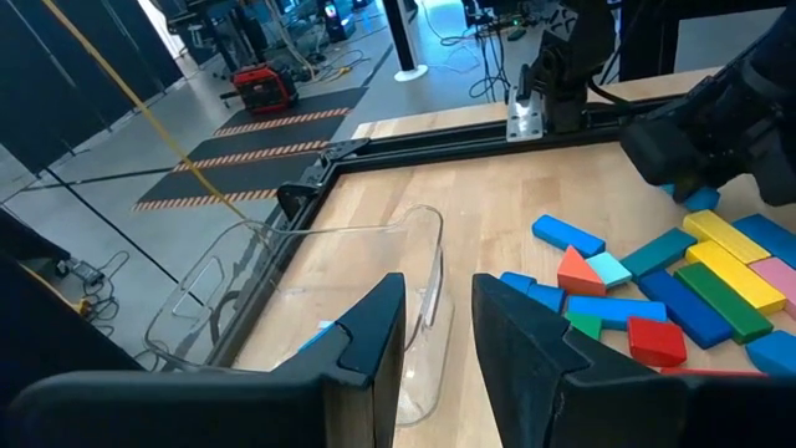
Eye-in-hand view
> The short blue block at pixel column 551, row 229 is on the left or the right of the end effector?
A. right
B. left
A.
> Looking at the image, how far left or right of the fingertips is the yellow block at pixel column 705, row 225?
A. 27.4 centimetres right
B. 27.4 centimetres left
A.
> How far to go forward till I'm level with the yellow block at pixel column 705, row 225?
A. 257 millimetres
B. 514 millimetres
A.
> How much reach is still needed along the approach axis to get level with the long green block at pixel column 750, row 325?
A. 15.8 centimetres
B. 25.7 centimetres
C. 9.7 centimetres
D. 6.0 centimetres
A.
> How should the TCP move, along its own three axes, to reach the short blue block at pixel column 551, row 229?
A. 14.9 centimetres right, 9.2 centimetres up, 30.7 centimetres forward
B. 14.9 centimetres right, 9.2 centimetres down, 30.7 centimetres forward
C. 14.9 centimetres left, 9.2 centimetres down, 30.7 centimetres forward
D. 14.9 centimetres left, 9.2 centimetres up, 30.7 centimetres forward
B.
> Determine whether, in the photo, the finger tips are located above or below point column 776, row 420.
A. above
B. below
A.
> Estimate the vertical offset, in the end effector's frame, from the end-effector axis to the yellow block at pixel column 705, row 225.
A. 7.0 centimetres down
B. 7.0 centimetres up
A.
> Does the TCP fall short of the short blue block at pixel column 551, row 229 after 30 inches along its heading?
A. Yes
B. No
B.
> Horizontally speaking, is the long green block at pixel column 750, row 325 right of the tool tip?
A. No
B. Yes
B.
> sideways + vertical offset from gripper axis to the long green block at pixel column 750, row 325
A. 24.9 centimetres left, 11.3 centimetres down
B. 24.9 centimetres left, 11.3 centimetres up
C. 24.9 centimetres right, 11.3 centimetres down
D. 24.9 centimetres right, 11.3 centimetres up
C.
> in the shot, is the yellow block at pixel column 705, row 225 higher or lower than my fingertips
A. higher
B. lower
A.
